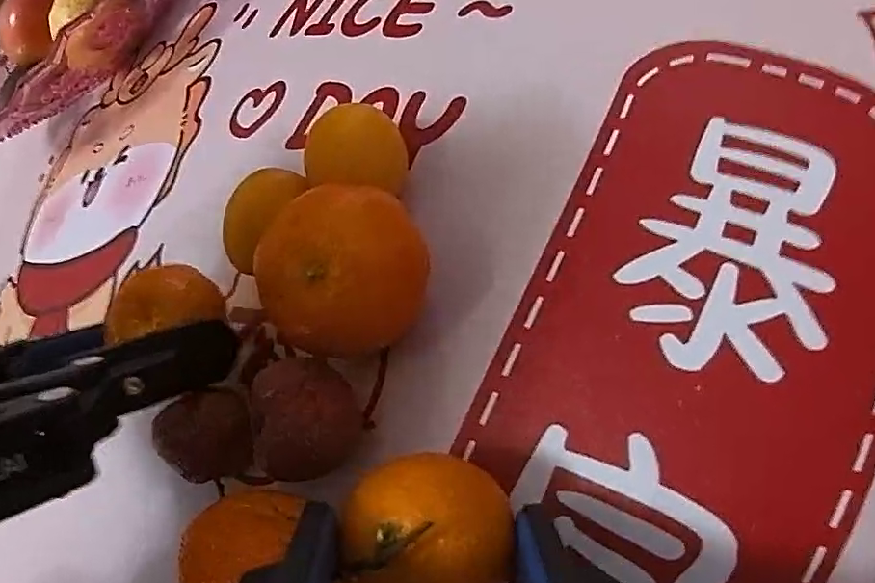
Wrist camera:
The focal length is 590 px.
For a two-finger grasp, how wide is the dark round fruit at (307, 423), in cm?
About 2.8 centimetres, judging by the image.
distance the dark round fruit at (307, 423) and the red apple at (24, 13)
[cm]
They're about 37.9 centimetres apart.
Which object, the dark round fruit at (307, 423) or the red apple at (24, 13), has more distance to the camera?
It's the red apple.
